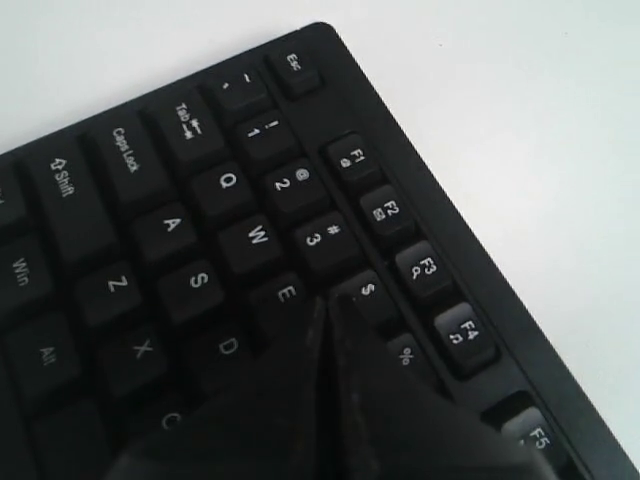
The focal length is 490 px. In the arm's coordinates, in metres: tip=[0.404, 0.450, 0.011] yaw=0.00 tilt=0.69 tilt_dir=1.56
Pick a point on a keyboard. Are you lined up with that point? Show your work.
Keyboard: pixel (258, 185)
Going straight down, the gripper lands at: (324, 359)
Offset right in the image ≈ -0.020 m
Offset up in the image ≈ 0.049 m
Image right, in the arm's axes = (cos(yaw), sin(yaw)) = (cos(0.00), sin(0.00)) = (1.000, 0.000)
Image up, in the arm's axes = (-sin(yaw), cos(yaw)) = (0.000, 1.000)
Move = offset right × image right + offset up × image up = -0.020 × (1.000, 0.000) + 0.049 × (0.000, 1.000) = (-0.020, 0.049) m
New position = tip + move = (0.404, 0.450) + (-0.020, 0.049) = (0.384, 0.499) m
Distance to move = √((-0.020)² + 0.049²) = 0.053 m
Lined up (within 0.02 m)? 0.053 ≥ 0.02, so no
